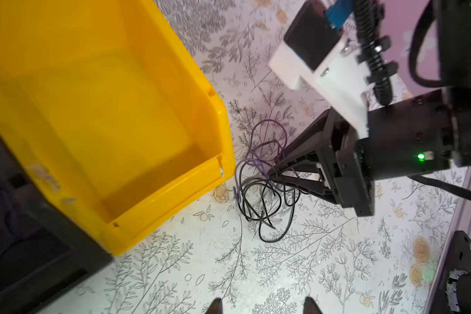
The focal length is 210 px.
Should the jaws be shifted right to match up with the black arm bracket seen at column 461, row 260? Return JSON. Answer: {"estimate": true}
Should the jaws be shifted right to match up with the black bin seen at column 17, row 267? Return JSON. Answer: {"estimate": false}
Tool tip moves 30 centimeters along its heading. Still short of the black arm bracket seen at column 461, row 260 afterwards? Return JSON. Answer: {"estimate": false}
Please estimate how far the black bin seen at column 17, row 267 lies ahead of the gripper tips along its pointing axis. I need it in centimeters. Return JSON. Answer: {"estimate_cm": 5.3}
